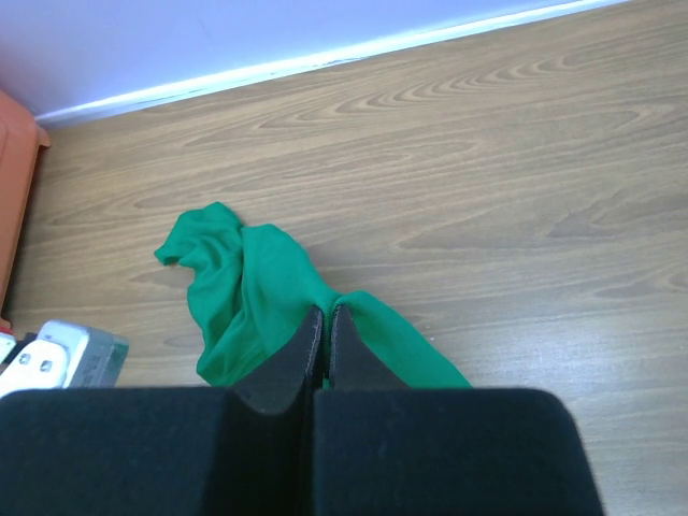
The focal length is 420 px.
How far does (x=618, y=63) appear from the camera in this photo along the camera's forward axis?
41.2 centimetres

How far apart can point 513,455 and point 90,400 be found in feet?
0.110

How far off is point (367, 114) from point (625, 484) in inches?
15.89

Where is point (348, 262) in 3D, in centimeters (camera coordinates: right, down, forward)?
(0.2, 0.2, 41.2)

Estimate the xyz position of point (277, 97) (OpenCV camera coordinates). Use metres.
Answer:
(-0.082, -0.193, 0.498)

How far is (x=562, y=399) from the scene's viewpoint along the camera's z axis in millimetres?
335

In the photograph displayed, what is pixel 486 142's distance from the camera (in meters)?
0.418

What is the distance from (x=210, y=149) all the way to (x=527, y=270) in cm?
37.1

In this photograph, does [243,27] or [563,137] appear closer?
[563,137]

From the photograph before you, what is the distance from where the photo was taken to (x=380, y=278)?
15.75 inches

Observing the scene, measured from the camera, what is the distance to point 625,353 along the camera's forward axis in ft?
1.097

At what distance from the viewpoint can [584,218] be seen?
0.374m

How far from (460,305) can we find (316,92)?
29.2 centimetres

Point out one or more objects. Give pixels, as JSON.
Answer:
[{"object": "cloth", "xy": [259, 290]}]

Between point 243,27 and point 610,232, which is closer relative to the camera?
point 610,232

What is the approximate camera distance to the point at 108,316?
45.8 centimetres

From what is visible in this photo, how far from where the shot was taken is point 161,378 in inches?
16.53
